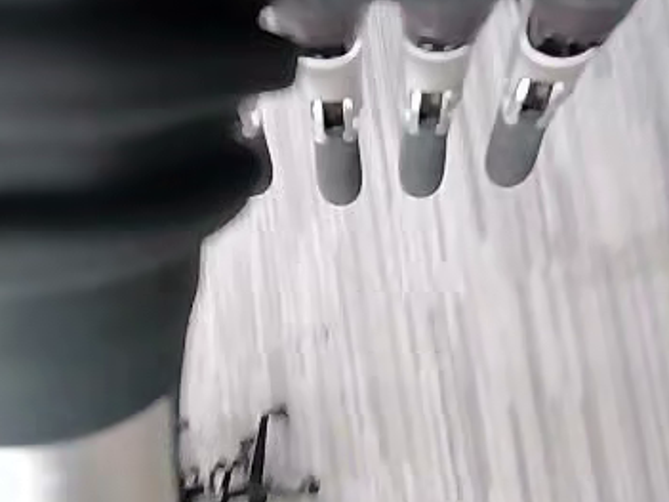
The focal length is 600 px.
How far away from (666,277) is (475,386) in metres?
0.305

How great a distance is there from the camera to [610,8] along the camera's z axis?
0.161m

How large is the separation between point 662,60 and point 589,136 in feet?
0.375

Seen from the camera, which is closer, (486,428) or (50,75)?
(50,75)

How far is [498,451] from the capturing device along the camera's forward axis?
2.934 ft

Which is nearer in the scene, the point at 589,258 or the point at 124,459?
the point at 124,459

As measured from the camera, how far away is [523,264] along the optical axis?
2.978 feet

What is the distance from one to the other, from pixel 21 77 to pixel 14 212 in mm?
19

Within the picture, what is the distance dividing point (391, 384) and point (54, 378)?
0.970 meters

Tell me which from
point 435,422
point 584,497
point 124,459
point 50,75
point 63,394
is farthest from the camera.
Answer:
point 435,422

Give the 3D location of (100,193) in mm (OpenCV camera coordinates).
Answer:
(-31, -7, 82)

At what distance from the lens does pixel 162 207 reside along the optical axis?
0.282ft

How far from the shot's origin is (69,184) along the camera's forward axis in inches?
3.15

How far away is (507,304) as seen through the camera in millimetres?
916

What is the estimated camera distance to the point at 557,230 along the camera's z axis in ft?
2.883

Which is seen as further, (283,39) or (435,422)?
(435,422)

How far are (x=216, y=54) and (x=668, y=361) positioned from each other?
822 millimetres

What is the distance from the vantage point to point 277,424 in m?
1.220

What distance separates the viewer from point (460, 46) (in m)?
0.183

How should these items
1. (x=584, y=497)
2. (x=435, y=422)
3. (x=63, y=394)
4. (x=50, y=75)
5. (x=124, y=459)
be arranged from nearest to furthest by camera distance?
(x=50, y=75) < (x=63, y=394) < (x=124, y=459) < (x=584, y=497) < (x=435, y=422)

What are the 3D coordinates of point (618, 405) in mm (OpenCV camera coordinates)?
(376, 205, 790)

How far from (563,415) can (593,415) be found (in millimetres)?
41

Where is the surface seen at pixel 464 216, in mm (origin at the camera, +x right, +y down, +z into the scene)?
(205, -51, 988)
